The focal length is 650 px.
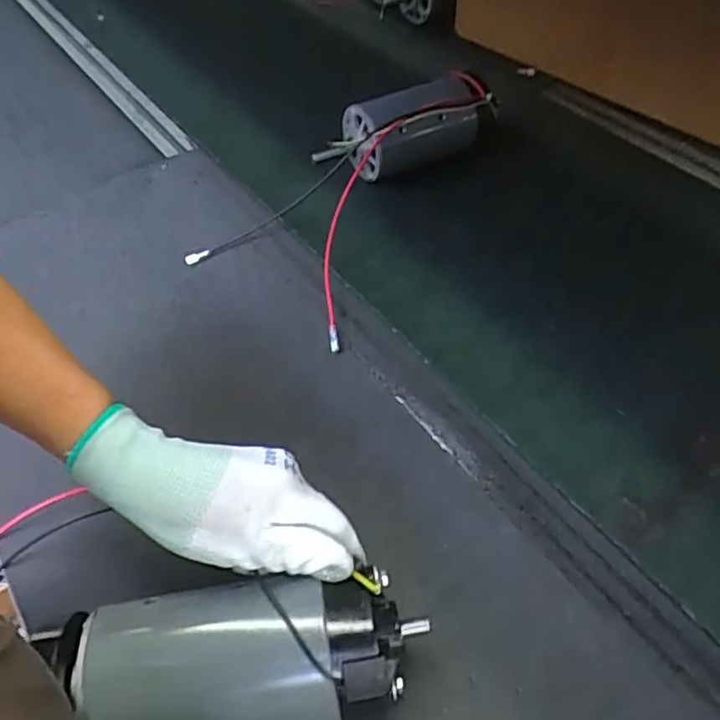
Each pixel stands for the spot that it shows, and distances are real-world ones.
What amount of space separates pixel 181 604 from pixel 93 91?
86.4 centimetres

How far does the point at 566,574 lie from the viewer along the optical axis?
16.60 inches

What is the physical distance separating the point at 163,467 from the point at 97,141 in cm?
69.7

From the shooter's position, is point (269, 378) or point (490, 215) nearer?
point (269, 378)

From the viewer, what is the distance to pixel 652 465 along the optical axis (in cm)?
47.2

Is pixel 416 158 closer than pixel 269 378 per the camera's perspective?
No

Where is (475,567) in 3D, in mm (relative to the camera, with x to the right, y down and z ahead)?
(76, 137, 432)

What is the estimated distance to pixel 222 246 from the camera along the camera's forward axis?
0.656m

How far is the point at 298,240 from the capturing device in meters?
0.652

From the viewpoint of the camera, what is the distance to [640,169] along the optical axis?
1.915 ft

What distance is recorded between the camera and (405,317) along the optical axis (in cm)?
59.2

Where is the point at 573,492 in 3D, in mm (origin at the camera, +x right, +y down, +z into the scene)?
(150, 93, 458)

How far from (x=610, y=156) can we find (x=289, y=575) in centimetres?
46.7

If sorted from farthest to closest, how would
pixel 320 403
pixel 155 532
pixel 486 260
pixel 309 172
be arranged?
1. pixel 309 172
2. pixel 486 260
3. pixel 320 403
4. pixel 155 532

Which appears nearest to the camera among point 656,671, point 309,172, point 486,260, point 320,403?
point 656,671

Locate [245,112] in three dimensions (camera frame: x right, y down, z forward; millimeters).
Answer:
(-158, -342, 900)

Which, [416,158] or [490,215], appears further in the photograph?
[416,158]

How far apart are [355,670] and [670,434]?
30.8 cm

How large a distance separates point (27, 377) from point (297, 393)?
0.796ft

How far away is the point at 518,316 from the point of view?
57.8cm

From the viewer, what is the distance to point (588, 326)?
1.867ft

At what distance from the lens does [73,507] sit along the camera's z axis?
17.67 inches

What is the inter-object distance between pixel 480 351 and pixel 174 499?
30.8cm
